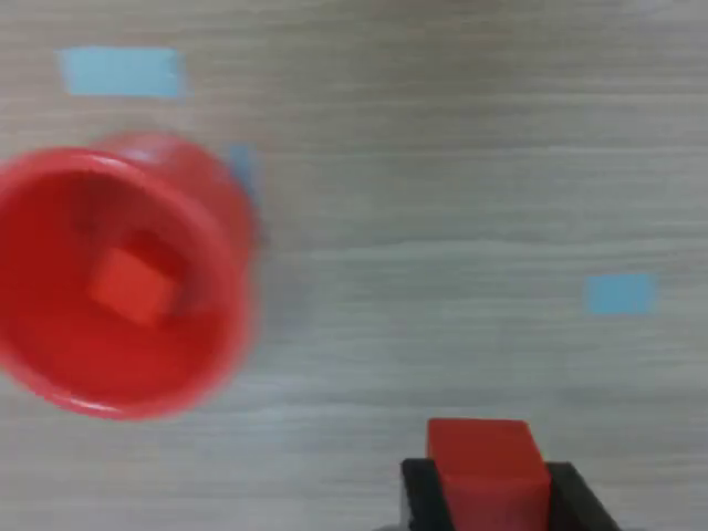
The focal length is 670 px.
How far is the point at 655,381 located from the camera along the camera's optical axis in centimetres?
31.2

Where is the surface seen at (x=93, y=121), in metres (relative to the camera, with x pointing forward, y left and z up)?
(0.270, 0.103, 0.058)

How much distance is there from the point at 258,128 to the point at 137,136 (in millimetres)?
46

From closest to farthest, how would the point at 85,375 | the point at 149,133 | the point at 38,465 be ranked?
the point at 85,375 → the point at 149,133 → the point at 38,465

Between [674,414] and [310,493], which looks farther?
[310,493]

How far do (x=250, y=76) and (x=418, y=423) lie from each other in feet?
0.575

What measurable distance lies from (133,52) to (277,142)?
63mm

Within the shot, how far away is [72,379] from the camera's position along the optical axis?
0.794 ft

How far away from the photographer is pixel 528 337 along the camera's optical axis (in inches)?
11.99

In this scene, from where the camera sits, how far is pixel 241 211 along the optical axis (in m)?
0.269

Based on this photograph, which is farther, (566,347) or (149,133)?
(566,347)

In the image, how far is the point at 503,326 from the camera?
0.993ft

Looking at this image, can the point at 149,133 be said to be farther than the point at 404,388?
No

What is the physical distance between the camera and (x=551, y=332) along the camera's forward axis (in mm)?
303

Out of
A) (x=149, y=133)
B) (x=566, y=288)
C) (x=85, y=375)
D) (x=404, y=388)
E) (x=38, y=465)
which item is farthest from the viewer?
(x=38, y=465)

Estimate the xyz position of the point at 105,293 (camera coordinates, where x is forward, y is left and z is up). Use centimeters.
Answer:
(26.3, 9.6, -1.0)

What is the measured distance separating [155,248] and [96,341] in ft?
0.138

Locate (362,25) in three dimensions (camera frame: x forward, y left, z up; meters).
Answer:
(0.254, -0.003, 0.090)

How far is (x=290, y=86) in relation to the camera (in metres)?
0.263

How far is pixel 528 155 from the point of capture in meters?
0.272

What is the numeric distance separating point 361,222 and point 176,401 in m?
0.105

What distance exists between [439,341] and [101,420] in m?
0.166

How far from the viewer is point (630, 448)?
1.072 feet
